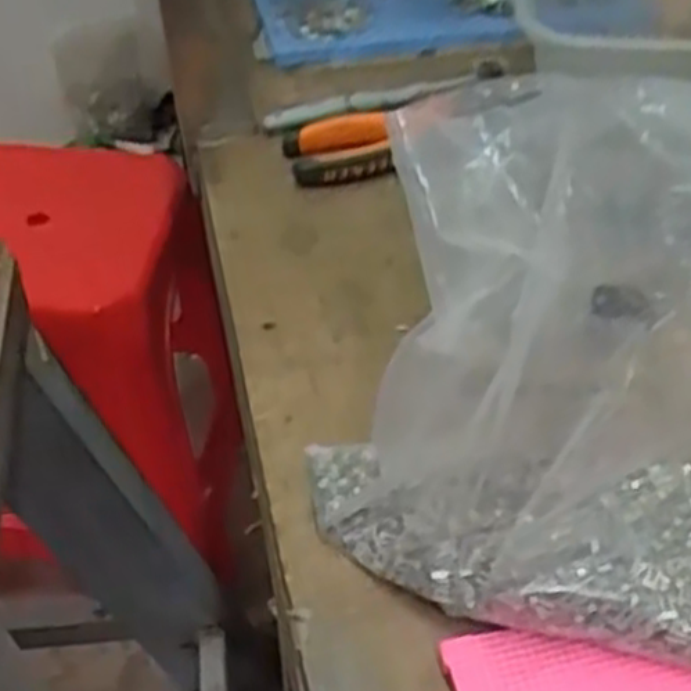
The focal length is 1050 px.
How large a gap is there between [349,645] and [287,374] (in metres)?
0.167

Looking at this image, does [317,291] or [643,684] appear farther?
[317,291]

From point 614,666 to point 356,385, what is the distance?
0.200 metres

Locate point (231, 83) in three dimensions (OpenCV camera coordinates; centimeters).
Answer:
(-8.6, -19.7, 81.7)

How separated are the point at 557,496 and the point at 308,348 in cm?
19.3

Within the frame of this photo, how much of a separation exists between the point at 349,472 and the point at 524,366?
11.2 cm

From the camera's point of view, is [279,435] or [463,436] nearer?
[463,436]

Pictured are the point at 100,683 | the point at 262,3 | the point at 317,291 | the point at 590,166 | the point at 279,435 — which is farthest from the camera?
the point at 100,683

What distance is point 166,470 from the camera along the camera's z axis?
1.173 metres

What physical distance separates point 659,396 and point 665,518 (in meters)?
0.064

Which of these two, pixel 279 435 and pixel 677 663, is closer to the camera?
pixel 677 663

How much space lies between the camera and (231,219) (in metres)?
0.650

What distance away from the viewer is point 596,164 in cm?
37.4

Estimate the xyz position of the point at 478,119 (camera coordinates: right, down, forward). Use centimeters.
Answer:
(5.3, -8.9, 43.2)

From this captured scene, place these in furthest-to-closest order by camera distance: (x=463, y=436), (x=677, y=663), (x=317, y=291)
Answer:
1. (x=317, y=291)
2. (x=463, y=436)
3. (x=677, y=663)

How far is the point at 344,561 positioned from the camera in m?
0.472

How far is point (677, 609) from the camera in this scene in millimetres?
409

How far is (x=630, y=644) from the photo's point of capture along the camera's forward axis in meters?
0.414

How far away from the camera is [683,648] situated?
0.411 metres

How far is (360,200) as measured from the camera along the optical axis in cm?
66.9

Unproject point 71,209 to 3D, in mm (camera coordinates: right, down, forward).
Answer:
(-277, -136, 1074)

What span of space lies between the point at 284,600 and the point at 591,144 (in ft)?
0.768

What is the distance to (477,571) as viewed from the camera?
436 millimetres
